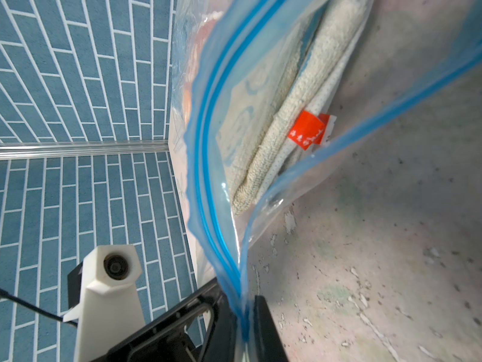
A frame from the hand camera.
1. need to line up on the small red tag at 306,132, how much each way
(in centimeters) Roughly is fine.
right: 4 centimetres, then up: 6 centimetres
2. find the forward offset of the small red tag at 306,132 from the fingertips along the tool axis
(in centimeters) Roughly is fine.
6 centimetres
